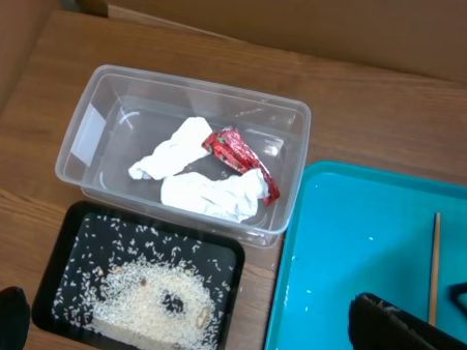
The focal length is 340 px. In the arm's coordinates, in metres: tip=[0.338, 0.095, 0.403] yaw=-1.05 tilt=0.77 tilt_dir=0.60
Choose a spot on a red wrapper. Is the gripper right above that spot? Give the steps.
Red wrapper: pixel (225, 144)
Spot straight below the gripper: (210, 297)
Gap right in the image ~ 0.025 m
Gap up in the image ~ 0.221 m
Image right, in the arm's axes = (cos(yaw), sin(yaw)) = (cos(-1.05), sin(-1.05)) = (0.498, -0.867)
Image up, in the arm's axes = (-sin(yaw), cos(yaw)) = (0.867, 0.498)
Move = gap right * image right + gap up * image up = 0.025 * (0.498, -0.867) + 0.221 * (0.867, 0.498) = (0.204, 0.088) m
New position = tip + move = (0.338, 0.095) + (0.204, 0.088) = (0.542, 0.183) m
Length of the move = sqrt(0.204**2 + 0.088**2) = 0.222 m
Lined up (within 0.02 m)? 0.222 >= 0.02, so no
